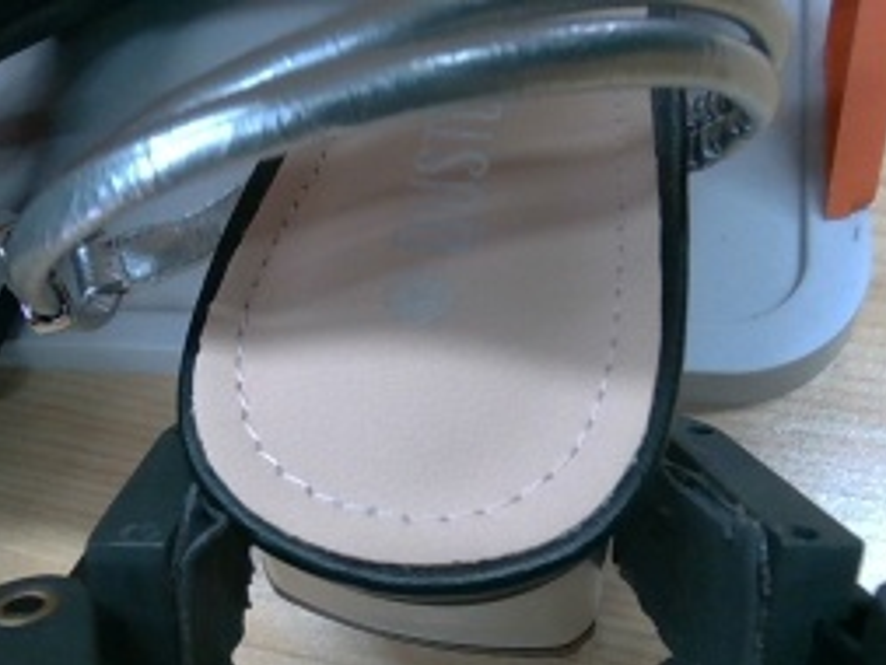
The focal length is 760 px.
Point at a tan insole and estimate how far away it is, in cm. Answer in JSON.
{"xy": [428, 358], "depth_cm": 8.1}
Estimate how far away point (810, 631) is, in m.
0.068
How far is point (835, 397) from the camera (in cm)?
12.7
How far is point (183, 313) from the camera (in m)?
0.166
